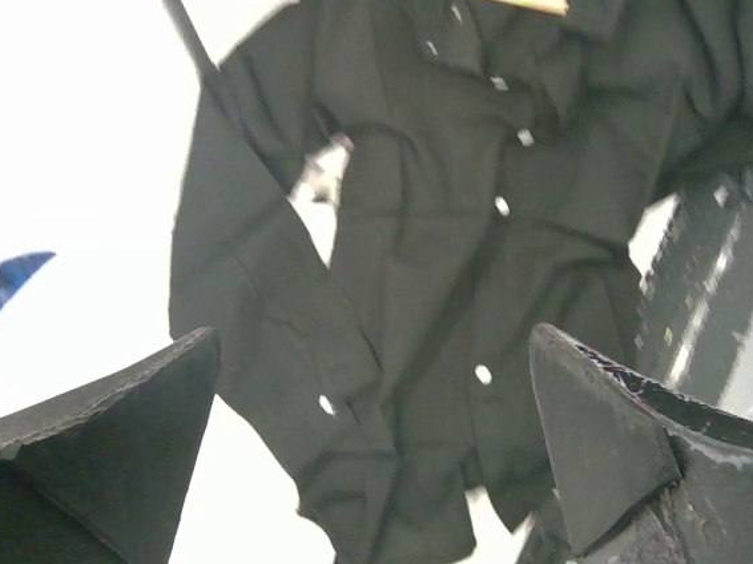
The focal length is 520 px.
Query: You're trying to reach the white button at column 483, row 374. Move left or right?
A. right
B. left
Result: A
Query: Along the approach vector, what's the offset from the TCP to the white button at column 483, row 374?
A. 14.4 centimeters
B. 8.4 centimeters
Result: A
